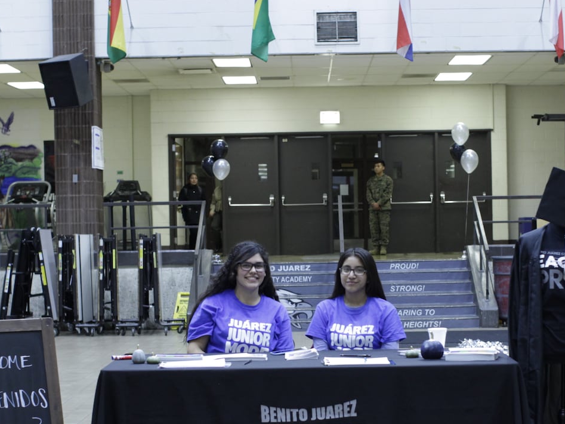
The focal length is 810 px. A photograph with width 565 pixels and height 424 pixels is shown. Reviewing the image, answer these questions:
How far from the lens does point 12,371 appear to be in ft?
13.6

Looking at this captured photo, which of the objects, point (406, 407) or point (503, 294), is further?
point (503, 294)

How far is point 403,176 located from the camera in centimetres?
1659

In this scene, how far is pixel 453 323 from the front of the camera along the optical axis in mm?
11220

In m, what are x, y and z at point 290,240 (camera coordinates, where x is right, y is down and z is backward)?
(0.17, 0.59, -16.56)

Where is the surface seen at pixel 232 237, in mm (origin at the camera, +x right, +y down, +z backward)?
(-1002, 517, -16506)

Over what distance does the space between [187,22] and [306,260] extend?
14.7 ft

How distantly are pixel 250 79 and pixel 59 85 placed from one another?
4.37 meters

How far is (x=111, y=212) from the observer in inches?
534

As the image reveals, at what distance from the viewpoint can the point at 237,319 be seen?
4.52m

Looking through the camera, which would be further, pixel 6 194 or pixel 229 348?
pixel 6 194

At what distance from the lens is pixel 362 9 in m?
12.7

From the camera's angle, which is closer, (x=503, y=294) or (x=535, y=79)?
(x=503, y=294)

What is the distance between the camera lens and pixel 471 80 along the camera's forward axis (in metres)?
16.0

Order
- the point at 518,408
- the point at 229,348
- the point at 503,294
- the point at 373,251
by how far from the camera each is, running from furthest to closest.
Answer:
the point at 373,251, the point at 503,294, the point at 229,348, the point at 518,408

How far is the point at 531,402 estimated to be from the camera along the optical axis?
160 inches

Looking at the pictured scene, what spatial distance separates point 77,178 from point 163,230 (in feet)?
9.46

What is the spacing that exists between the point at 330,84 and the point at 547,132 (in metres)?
4.57

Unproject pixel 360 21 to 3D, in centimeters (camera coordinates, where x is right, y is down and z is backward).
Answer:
(121, -298, -1273)

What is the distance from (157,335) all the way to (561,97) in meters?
9.88

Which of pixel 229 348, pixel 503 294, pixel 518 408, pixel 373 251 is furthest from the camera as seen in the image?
pixel 373 251

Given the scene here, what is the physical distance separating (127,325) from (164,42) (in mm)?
4430

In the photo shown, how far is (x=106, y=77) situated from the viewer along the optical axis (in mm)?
15119
